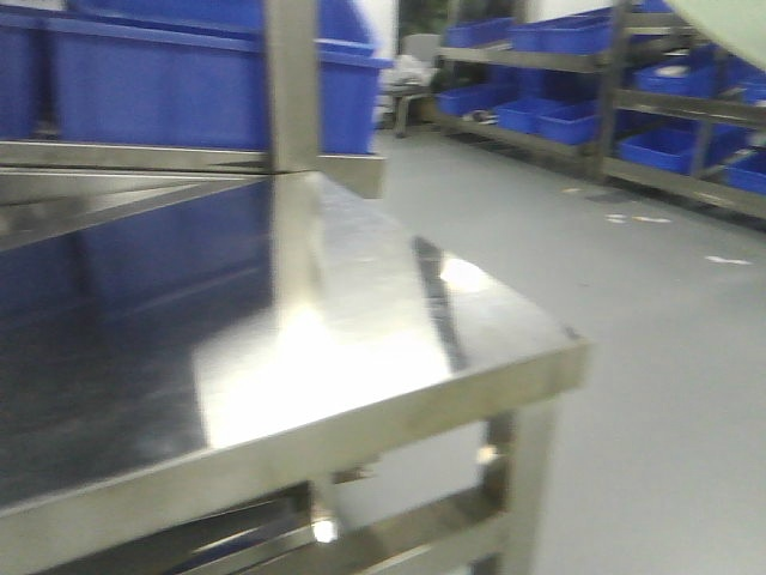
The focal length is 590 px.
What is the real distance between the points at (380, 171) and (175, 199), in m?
0.316
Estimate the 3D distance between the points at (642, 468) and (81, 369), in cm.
133.5
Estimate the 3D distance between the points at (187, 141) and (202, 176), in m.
0.061
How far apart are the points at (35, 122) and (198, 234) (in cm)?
26.4
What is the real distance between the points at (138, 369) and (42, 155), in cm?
51.1
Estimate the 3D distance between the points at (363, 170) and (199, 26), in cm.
30.2
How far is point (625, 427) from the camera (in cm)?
152.9
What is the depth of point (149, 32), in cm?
76.2
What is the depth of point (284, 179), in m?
0.869
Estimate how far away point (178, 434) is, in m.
0.304
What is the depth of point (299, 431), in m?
0.303
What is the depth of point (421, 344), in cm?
38.8
